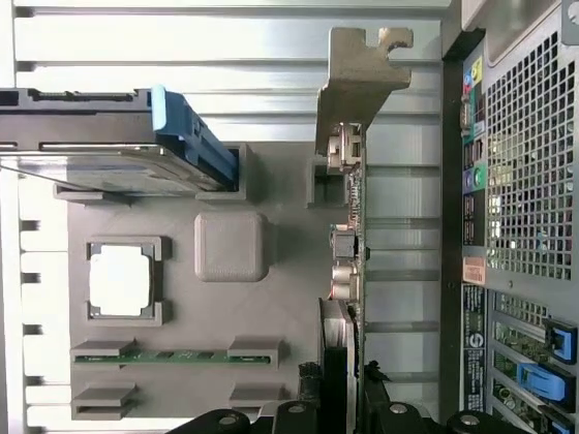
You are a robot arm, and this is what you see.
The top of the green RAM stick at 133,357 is 1.1 inches above the work surface.
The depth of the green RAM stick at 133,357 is 11.4 inches.
